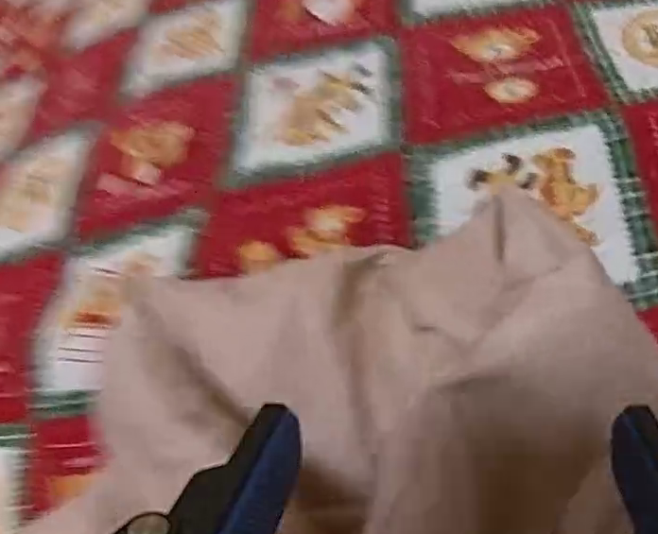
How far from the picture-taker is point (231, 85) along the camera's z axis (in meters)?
0.303

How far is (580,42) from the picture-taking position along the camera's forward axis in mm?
242

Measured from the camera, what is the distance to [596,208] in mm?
196

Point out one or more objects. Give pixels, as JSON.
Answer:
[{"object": "collar", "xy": [492, 302]}]

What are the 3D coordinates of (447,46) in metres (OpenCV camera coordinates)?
(0.055, -0.107, 0.267)

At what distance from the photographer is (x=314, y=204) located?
0.239 meters

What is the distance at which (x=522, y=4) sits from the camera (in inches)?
10.57

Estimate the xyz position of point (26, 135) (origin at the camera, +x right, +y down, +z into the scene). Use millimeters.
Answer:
(-212, -85, 358)

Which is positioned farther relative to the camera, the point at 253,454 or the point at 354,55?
the point at 354,55

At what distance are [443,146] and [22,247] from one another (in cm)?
23.1

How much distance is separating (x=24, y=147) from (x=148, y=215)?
154 mm

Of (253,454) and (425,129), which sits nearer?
(253,454)

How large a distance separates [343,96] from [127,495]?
197mm

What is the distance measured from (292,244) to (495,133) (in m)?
0.094

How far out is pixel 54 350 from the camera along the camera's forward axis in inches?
9.74

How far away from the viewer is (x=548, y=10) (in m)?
0.260

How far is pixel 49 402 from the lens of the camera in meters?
0.234
